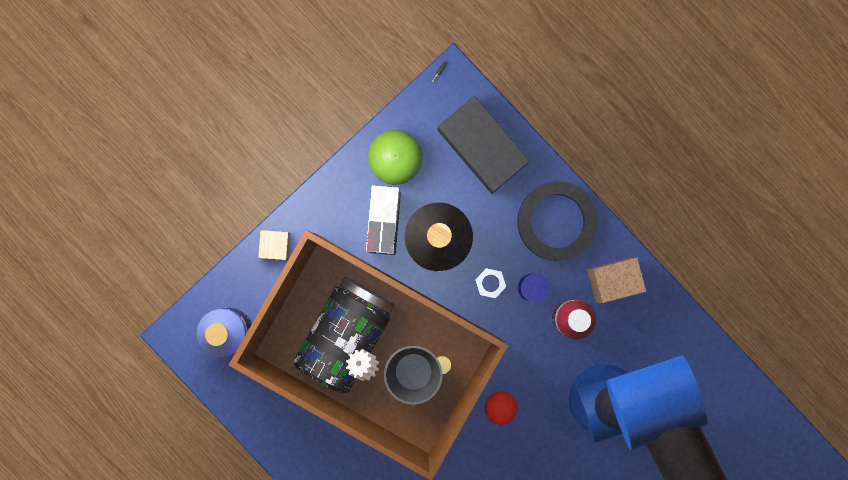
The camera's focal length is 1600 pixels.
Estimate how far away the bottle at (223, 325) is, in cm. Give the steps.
True size ≈ 7.0 cm
Edge pixels: (208, 353), (233, 308)
Apparent size = sqrt((233 - 208)^2 + (353 - 308)^2) = 51 px
Distance from the camera = focal length * true size / apparent size = 1600 * 7.0 / 51 = 219.6 cm
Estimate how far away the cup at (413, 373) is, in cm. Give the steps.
True size ≈ 8.0 cm
Edge pixels: (413, 346), (413, 403)
Apparent size = 403 - 346 = 57 px
Distance from the camera = focal length * true size / apparent size = 1600 * 8.0 / 57 = 224.6 cm
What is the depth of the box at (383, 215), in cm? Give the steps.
True size ≈ 8.8 cm
Edge pixels: (380, 253), (386, 187)
Apparent size = sqrt((386 - 380)^2 + (253 - 187)^2) = 66 px
Distance from the camera = focal length * true size / apparent size = 1600 * 8.8 / 66 = 213.3 cm
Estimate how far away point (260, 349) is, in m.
2.27
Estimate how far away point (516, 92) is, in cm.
289.1
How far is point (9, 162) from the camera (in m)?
2.89
